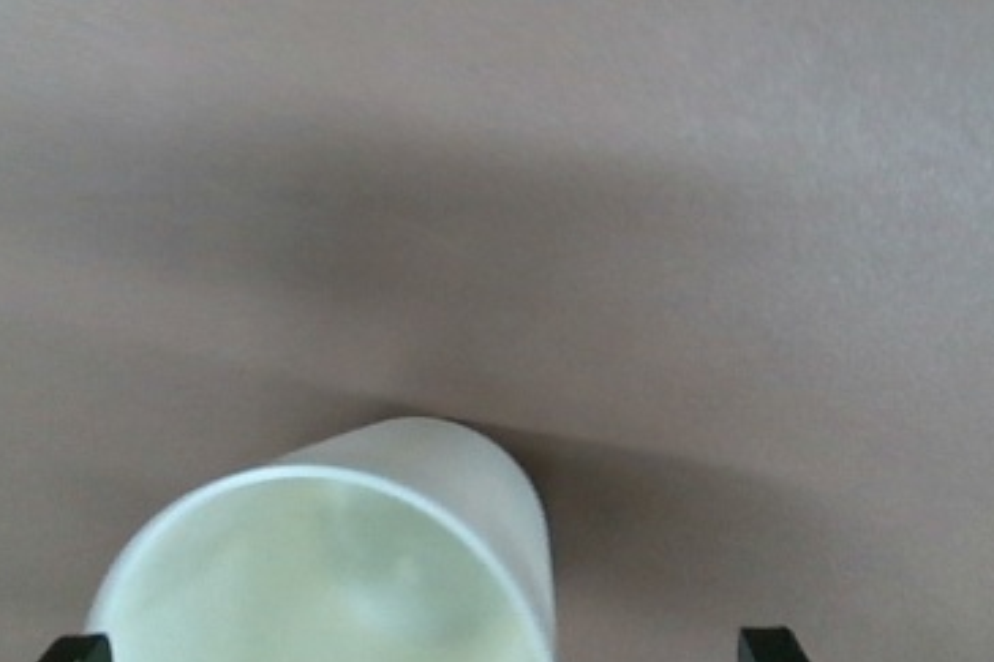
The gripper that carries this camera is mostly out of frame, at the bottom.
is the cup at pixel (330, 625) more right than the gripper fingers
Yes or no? no
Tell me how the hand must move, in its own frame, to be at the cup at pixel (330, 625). left by 2.5cm / down by 2.6cm / forward by 6.2cm
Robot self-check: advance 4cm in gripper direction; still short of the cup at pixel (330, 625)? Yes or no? yes
